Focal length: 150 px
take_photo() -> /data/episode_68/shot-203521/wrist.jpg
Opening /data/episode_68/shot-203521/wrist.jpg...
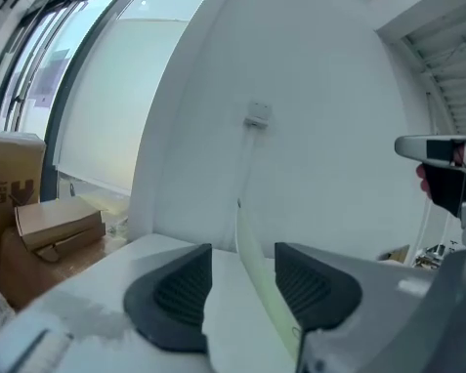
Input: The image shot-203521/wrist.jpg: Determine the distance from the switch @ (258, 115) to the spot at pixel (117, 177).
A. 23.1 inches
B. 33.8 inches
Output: B
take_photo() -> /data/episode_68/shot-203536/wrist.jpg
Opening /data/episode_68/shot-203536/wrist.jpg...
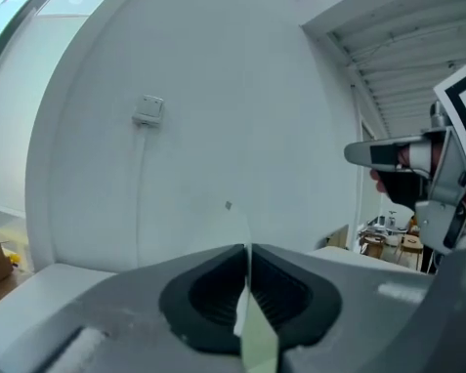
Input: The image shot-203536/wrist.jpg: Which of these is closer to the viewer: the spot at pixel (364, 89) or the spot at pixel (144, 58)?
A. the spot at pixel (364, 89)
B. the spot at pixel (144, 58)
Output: B
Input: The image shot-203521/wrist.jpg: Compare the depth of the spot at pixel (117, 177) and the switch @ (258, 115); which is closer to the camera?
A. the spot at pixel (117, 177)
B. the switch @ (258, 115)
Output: B
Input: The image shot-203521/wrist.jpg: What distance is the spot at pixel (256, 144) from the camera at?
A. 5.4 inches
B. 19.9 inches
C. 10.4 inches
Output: B
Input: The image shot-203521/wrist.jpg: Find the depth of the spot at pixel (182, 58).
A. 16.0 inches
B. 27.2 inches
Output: A
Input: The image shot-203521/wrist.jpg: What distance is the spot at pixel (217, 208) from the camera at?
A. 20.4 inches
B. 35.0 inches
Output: A
